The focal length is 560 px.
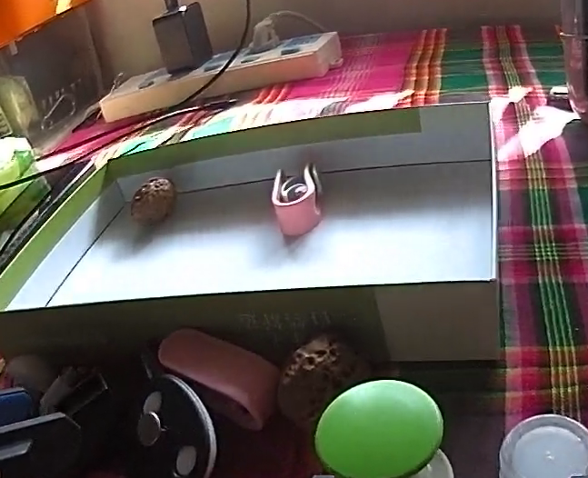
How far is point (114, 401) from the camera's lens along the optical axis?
19.0 cm

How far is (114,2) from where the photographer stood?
2.285ft

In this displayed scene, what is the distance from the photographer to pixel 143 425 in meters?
0.167

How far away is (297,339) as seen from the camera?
0.631 feet

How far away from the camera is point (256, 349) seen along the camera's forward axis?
7.91 inches

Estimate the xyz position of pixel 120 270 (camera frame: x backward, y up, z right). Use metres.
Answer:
(-0.302, -0.014, -0.097)

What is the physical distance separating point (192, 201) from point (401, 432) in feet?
0.779

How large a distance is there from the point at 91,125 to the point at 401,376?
54.6 cm

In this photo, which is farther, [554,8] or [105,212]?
[554,8]

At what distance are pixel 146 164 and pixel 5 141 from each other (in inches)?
8.51

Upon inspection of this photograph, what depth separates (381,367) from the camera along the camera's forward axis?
0.622 feet

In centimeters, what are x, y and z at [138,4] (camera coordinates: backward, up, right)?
(-68.9, 31.6, -22.3)

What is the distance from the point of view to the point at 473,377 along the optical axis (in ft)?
0.576

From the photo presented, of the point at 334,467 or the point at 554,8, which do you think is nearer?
the point at 334,467

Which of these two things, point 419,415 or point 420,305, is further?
point 420,305

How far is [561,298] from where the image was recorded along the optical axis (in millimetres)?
193

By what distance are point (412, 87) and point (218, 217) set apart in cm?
20.0

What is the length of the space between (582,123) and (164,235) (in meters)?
0.258

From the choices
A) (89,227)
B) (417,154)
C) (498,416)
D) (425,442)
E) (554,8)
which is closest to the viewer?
(425,442)

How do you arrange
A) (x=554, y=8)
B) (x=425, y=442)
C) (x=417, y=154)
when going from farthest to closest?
1. (x=554, y=8)
2. (x=417, y=154)
3. (x=425, y=442)

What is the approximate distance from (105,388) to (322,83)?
1.157 feet

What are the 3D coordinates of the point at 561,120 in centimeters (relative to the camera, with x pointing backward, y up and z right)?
(-31.7, 8.0, 16.1)

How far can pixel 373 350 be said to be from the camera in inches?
7.35
